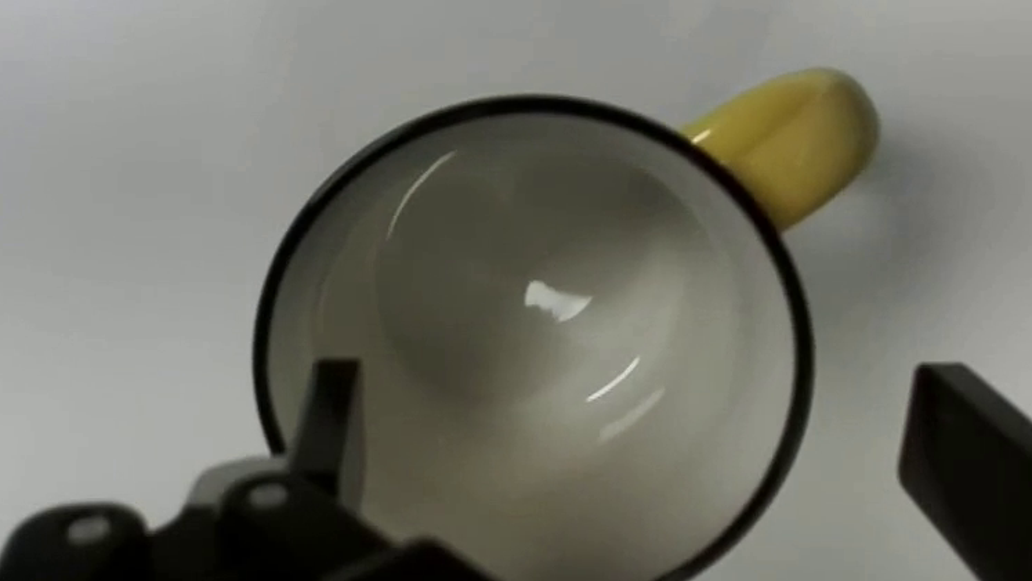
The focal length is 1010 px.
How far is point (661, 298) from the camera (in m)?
0.246
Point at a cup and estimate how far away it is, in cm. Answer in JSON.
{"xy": [533, 259], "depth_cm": 25.8}
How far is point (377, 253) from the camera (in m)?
0.255
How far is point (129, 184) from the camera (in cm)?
27.3
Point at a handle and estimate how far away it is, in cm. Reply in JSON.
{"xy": [792, 134], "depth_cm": 19.5}
